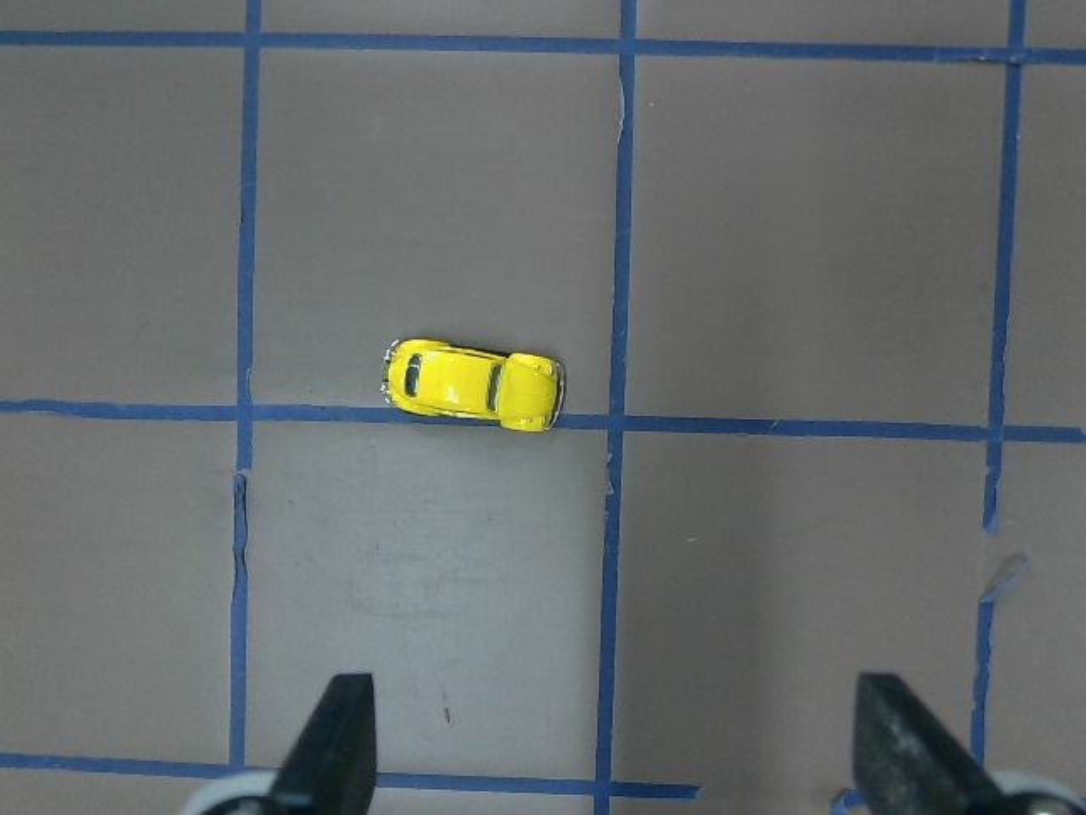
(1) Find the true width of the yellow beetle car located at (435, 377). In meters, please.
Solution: 0.040 m
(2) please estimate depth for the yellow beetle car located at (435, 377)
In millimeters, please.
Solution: 472 mm
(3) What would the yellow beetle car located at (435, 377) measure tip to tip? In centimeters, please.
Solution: 11.2 cm
